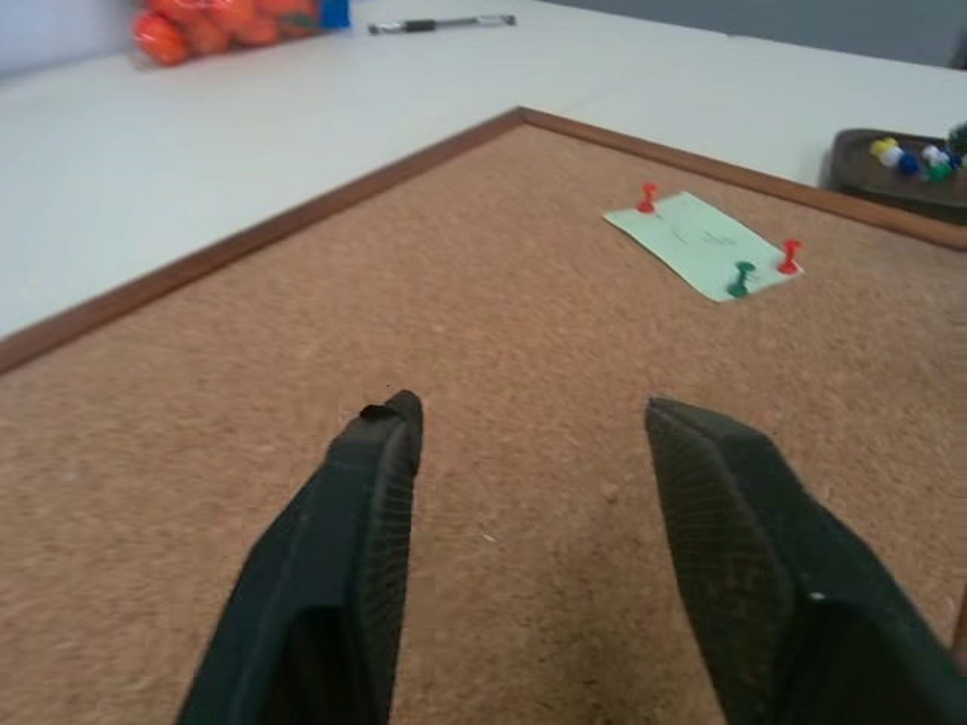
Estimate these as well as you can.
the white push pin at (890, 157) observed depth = 31 cm
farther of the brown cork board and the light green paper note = the light green paper note
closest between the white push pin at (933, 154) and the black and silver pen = the white push pin
